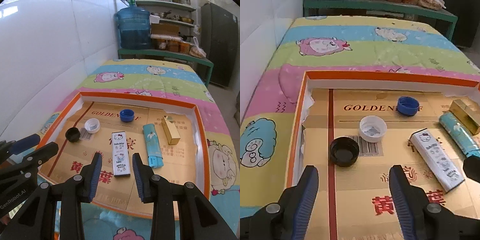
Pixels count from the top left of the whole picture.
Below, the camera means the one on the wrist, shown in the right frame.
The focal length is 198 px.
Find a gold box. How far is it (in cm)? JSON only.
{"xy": [468, 112], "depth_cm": 25.1}
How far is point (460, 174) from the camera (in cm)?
18.4
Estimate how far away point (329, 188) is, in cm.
17.7
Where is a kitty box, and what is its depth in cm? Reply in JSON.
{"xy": [436, 160], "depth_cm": 19.4}
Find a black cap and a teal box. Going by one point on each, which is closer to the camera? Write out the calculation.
Black cap: at (344, 151), depth ≈ 19.9 cm
Teal box: at (460, 133), depth ≈ 22.5 cm
Depths: 19.9 < 22.5
Closer to the camera: black cap
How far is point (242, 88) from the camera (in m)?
0.25
